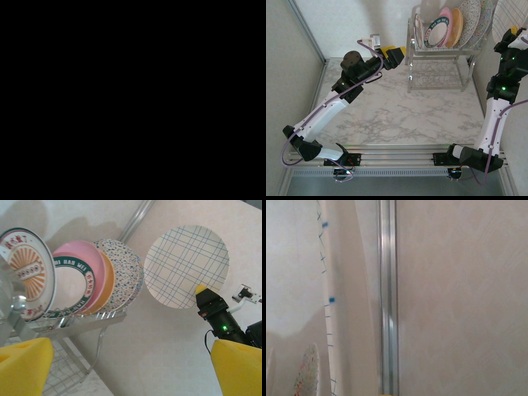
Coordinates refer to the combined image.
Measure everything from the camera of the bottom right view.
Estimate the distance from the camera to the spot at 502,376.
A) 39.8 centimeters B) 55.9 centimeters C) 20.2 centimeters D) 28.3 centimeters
D
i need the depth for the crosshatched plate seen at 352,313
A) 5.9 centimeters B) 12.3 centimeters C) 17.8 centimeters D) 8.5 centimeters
A
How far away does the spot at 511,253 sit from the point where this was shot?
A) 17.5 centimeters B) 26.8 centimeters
B
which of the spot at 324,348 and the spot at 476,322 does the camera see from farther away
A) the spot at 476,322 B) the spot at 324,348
B
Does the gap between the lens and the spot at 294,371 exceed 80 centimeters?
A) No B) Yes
A
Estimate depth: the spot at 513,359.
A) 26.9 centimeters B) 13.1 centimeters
A
